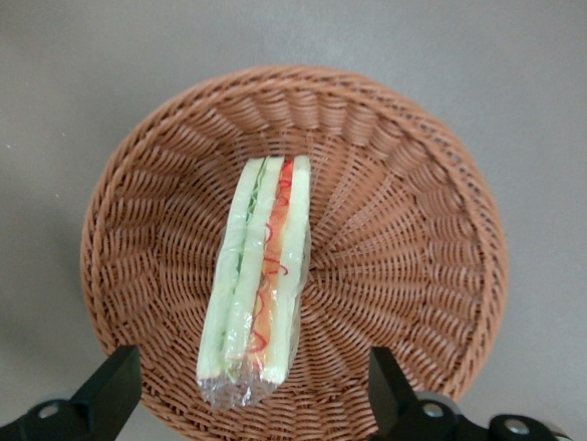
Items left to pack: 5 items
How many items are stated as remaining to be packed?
5 items
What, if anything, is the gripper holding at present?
The gripper is not holding anything between its jaws.
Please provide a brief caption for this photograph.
Wrapped sandwich in a round wicker basket
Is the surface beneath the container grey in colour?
Yes, it is grey.
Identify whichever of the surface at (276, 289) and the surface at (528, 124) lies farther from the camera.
The surface at (528, 124).
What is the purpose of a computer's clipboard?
It temporarily stores copied or cut data so that the data can be pasted elsewhere.
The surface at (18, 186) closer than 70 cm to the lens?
Yes.
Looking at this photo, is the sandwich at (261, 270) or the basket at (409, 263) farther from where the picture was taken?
The basket is the farther one.
